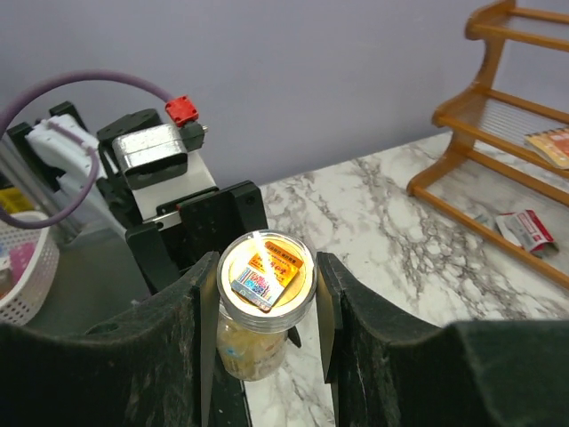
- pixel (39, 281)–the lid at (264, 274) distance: 633 mm.
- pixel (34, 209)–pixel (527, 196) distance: 948 mm.
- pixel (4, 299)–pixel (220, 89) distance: 494 mm.
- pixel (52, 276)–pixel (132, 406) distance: 710 mm.
